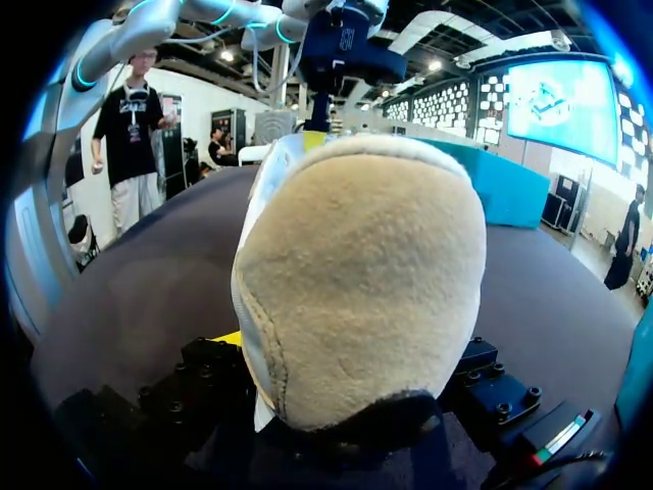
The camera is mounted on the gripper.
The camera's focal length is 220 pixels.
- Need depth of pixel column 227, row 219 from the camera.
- Roughly 29.7 cm
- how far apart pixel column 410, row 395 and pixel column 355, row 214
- Roughly 4.6 cm
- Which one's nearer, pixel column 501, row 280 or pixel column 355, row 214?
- Pixel column 355, row 214
